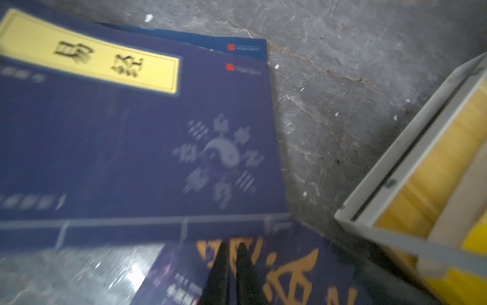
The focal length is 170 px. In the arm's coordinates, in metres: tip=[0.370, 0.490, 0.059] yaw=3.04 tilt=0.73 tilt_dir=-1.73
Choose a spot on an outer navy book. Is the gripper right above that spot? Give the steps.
Outer navy book: at (139, 153)
Spot straight below the gripper: (235, 250)
Error right in the picture ≈ -0.063 m
Error up in the picture ≈ 0.053 m
Picture right, in the arm's axes = (cos(yaw), sin(yaw)) = (cos(3.04), sin(3.04)) = (-0.995, 0.101)
Picture up, in the arm's axes = (-sin(yaw), cos(yaw)) = (-0.101, -0.995)
Move = error right × picture right + error up × picture up = -0.063 × (-0.995, 0.101) + 0.053 × (-0.101, -0.995) = (0.057, -0.059) m
Goal = tip + move = (0.370, 0.490) + (0.057, -0.059) = (0.427, 0.431) m
Distance to move = √(0.057² + (-0.059)²) = 0.082 m
Lined up (within 0.02 m)? 0.082 ≥ 0.02, so no
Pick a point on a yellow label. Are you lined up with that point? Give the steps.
Yellow label: at (38, 42)
Spot straight below the gripper: (235, 250)
Error right in the picture ≈ -0.126 m
Error up in the picture ≈ 0.113 m
Picture right, in the arm's axes = (cos(yaw), sin(yaw)) = (cos(3.04), sin(3.04)) = (-0.995, 0.101)
Picture up, in the arm's axes = (-sin(yaw), cos(yaw)) = (-0.101, -0.995)
Move = error right × picture right + error up × picture up = -0.126 × (-0.995, 0.101) + 0.113 × (-0.101, -0.995) = (0.114, -0.125) m
Goal = tip + move = (0.370, 0.490) + (0.114, -0.125) = (0.484, 0.365) m
Distance to move = √(0.114² + (-0.125)²) = 0.169 m
Lined up (within 0.02 m)? 0.169 ≥ 0.02, so no
